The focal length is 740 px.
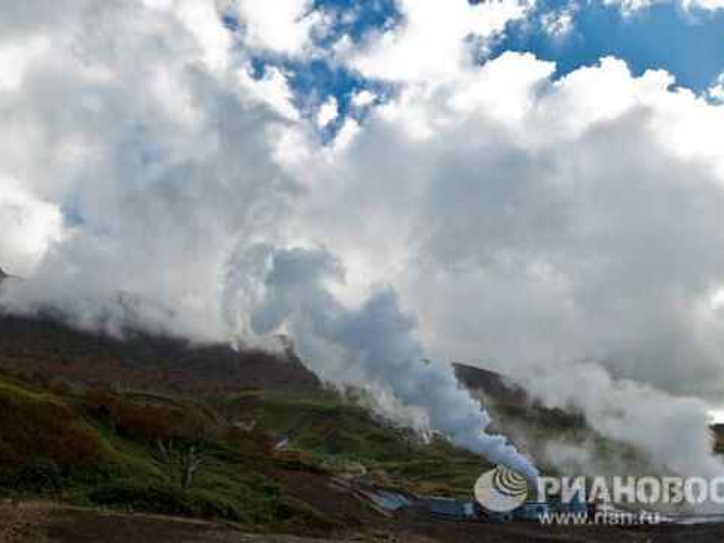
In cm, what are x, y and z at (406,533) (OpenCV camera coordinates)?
(458, 2692, 7637)

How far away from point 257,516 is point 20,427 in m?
21.5

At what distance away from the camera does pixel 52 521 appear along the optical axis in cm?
4280

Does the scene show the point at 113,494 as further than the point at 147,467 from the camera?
No

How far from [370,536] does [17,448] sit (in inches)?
1230

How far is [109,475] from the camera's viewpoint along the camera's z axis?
6401cm

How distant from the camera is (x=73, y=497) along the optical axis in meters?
54.3

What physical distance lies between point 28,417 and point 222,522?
21.4 meters

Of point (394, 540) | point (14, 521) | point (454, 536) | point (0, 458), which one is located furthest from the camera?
point (454, 536)

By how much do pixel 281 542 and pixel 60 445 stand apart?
83.9ft

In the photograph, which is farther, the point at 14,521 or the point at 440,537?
the point at 440,537

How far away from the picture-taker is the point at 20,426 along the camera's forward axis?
61470 millimetres

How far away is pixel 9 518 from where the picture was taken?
41.3 m

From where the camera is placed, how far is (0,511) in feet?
142

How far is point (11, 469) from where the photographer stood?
179 ft

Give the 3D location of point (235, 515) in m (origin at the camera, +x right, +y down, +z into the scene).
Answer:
(-10.46, 20.17, 61.26)

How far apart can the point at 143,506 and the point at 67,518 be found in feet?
37.4

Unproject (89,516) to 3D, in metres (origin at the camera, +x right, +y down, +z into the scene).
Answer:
(-17.19, 15.49, 46.66)

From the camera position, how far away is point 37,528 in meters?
39.8

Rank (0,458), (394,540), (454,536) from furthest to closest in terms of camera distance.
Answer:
(454,536), (394,540), (0,458)

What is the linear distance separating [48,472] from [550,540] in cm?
4920

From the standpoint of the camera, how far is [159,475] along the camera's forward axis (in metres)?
72.0

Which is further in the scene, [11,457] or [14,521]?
[11,457]
